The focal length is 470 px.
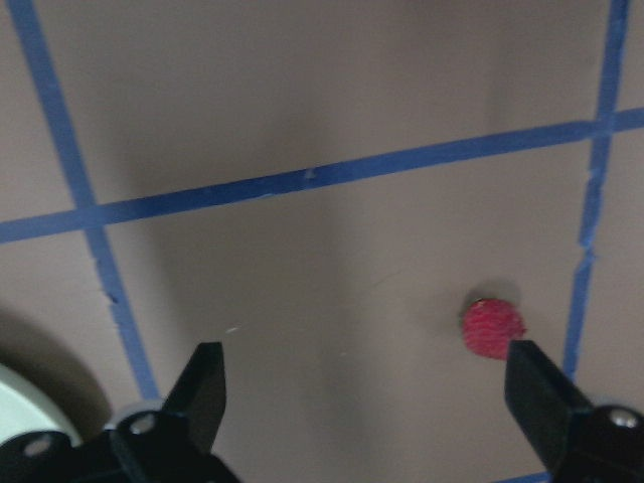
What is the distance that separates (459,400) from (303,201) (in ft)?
0.52

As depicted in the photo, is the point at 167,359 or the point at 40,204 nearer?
the point at 40,204

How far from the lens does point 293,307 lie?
0.24 m

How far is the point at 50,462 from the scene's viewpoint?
0.09 metres

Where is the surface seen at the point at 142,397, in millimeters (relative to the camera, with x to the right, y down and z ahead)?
(-100, 85, 252)

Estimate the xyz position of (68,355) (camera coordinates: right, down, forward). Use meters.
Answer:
(-0.131, 0.058, 0.236)

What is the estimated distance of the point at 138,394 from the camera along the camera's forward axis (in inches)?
9.88

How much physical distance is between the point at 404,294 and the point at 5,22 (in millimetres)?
206

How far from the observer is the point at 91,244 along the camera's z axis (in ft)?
0.70

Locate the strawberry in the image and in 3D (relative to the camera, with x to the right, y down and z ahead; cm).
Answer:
(493, 328), at (8.0, 4.3, 23.1)

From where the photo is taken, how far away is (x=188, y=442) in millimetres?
95

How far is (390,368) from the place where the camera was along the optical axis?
0.26 m

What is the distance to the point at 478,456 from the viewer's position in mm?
301

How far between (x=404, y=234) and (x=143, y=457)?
16.5 cm

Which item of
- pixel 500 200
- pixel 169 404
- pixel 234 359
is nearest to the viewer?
pixel 169 404

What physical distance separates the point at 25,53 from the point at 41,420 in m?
0.17

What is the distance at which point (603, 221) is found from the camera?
0.24m

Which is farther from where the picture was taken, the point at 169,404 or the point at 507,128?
the point at 507,128
